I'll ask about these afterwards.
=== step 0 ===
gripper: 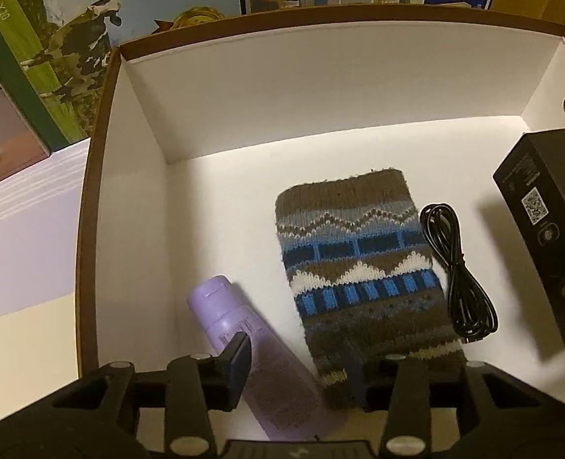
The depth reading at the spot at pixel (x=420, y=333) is 19 centimetres.
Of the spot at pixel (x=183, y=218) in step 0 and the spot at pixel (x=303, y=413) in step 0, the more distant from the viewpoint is the spot at pixel (x=183, y=218) in step 0.
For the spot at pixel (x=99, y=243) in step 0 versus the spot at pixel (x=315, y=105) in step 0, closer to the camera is the spot at pixel (x=99, y=243) in step 0.
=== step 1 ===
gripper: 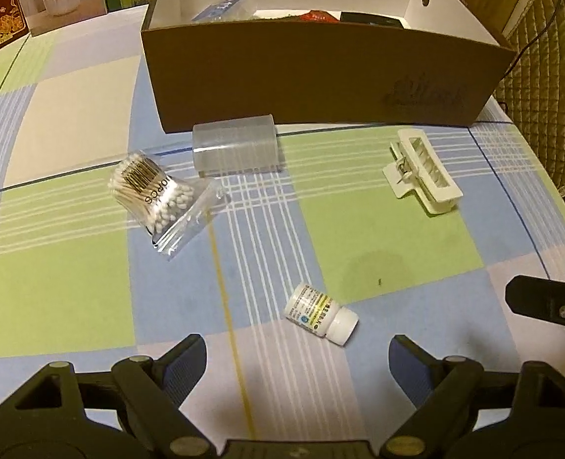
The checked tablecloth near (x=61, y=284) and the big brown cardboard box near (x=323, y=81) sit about 28 centimetres from each other.
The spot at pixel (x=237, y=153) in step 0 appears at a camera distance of 28 centimetres.
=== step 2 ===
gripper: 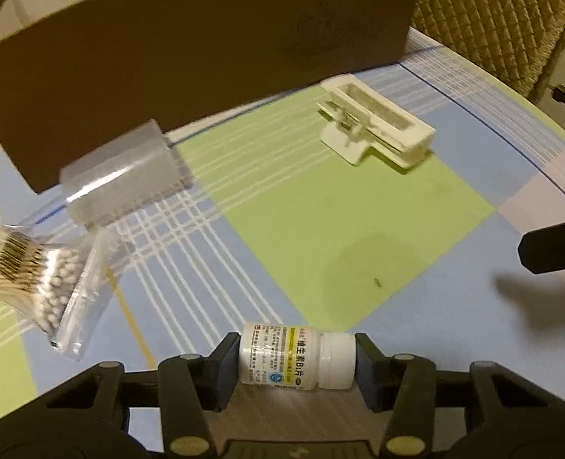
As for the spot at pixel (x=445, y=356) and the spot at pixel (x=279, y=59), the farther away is the spot at pixel (x=279, y=59).
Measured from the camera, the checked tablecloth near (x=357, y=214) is 22 centimetres away.
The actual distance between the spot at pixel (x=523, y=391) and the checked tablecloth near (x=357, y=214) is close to 15 centimetres.
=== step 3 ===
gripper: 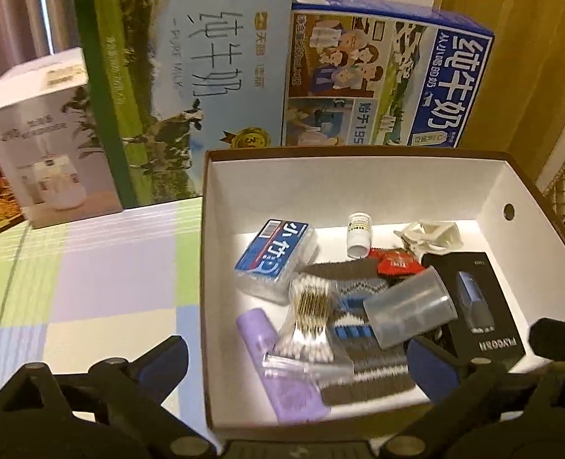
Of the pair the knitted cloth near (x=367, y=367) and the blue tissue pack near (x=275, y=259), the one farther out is the blue tissue pack.
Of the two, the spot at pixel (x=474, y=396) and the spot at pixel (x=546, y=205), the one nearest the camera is the spot at pixel (x=474, y=396).
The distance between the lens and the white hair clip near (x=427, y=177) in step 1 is 30 centimetres.
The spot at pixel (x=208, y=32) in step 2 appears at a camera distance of 21 centimetres.
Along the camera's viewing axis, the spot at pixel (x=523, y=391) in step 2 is 7 centimetres out.
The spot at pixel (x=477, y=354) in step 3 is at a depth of 28 centimetres.
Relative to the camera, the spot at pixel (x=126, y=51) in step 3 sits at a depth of 29 centimetres.
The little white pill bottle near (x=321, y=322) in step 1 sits 24 centimetres from the camera.
